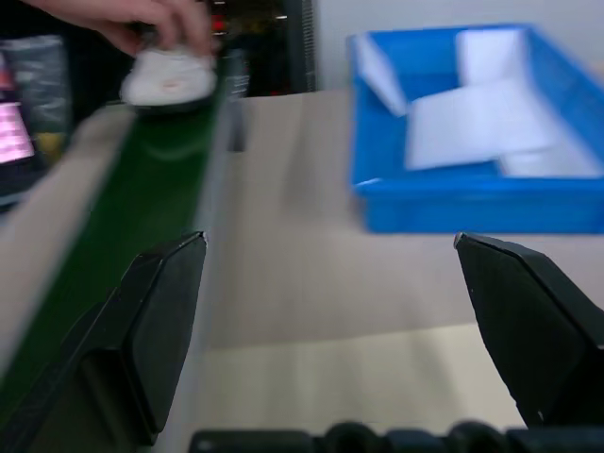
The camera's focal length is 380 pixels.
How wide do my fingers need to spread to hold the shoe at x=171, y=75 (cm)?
about 7.5cm
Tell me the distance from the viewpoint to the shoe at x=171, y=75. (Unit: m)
about 0.314m
